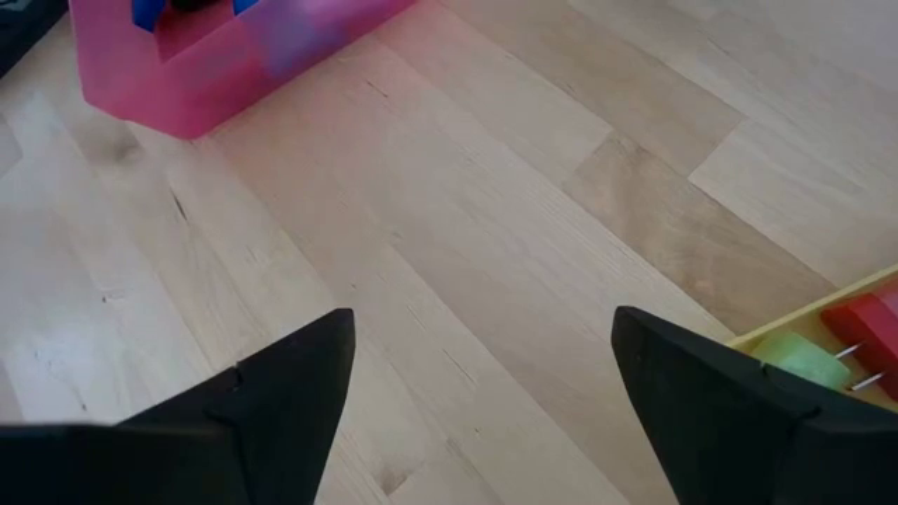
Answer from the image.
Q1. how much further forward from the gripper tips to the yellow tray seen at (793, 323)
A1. 9.0 centimeters.

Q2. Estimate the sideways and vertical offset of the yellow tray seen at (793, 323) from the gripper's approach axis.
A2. 15.0 centimeters to the right, 4.9 centimeters down.

